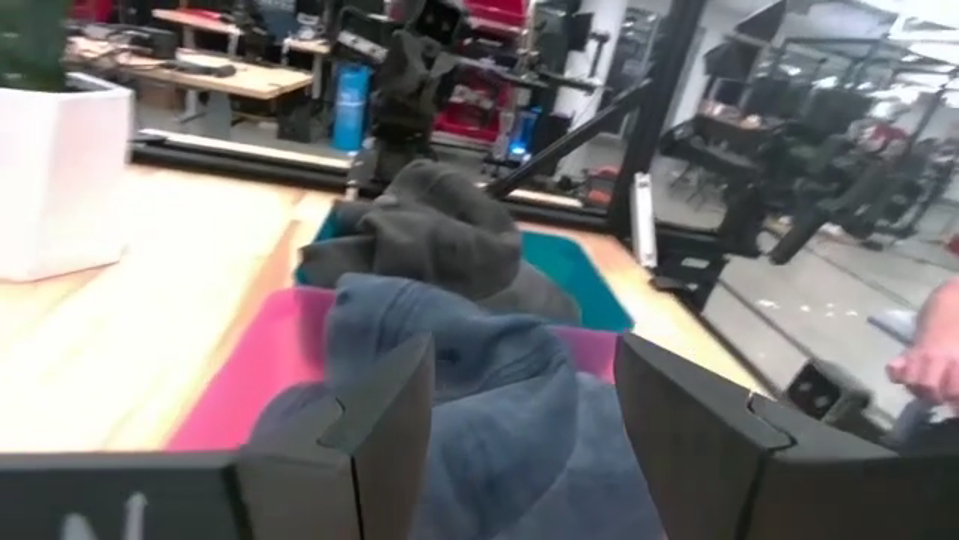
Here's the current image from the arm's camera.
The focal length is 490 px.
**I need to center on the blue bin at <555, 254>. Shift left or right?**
right

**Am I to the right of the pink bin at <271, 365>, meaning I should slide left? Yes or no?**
yes

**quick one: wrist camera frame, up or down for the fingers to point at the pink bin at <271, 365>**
down

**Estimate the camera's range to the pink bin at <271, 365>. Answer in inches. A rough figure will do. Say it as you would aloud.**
twelve inches

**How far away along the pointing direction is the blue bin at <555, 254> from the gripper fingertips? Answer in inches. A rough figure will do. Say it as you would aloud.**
sixteen inches

